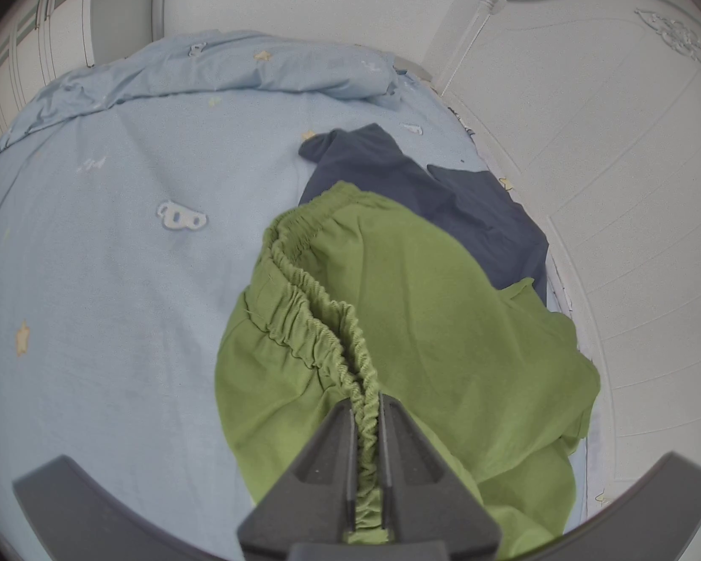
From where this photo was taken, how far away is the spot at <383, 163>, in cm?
23.7 centimeters.

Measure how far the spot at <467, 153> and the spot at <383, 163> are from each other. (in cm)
31.1 centimeters.

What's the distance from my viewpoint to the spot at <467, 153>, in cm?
40.6 centimeters.

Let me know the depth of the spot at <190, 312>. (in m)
0.148 meters.

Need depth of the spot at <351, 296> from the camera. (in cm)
14.5 centimeters.

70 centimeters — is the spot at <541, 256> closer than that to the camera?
Yes.

